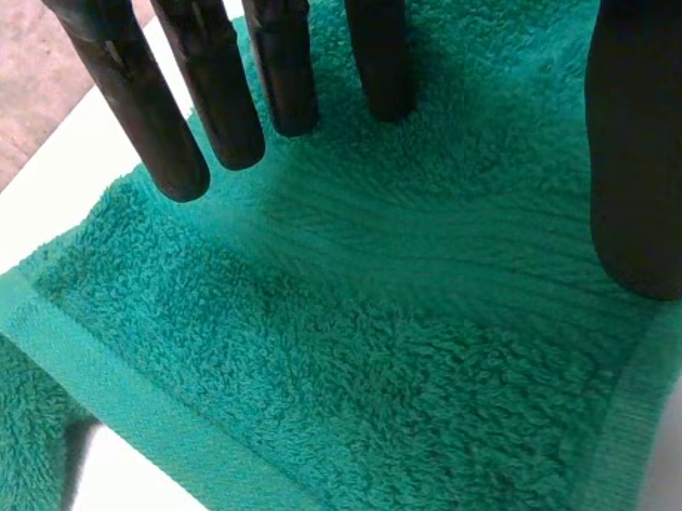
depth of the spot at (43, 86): 65.6cm
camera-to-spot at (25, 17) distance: 63.7cm
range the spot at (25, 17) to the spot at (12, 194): 20.2cm
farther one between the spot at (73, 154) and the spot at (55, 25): the spot at (55, 25)
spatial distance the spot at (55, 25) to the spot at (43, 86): 6.9cm
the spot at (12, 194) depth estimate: 58.9cm
